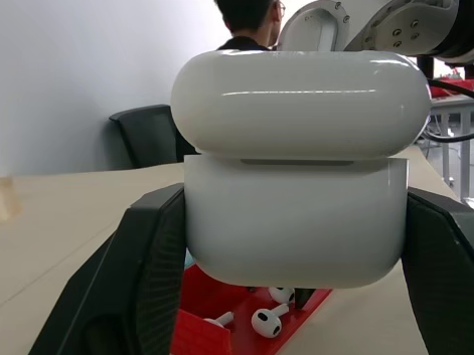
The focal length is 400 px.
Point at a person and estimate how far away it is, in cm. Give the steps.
Location: (244, 1)
Opposite edges: (217, 5), (280, 1)
Size in pixels = sqrt((280 - 217)**2 + (5 - 1)**2) = 63 px
True size ~ 15.3 cm
Distance = focal length * true size / size in pixels = 400 * 15.3 / 63 = 97.1 cm
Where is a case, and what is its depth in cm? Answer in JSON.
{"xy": [295, 182], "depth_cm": 8.6}
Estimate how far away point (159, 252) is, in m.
0.074
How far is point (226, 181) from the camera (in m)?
0.088
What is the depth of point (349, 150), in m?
0.081
